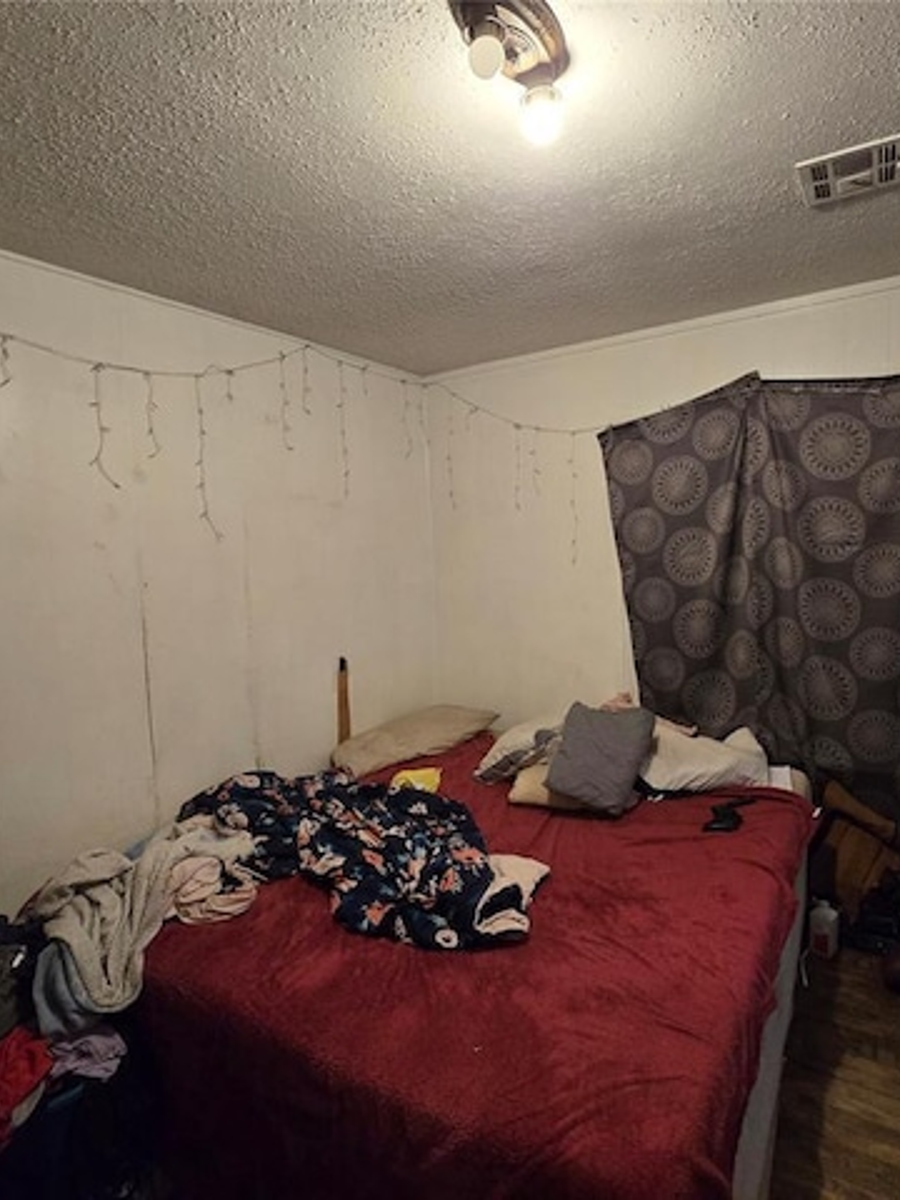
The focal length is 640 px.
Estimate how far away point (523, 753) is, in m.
2.621
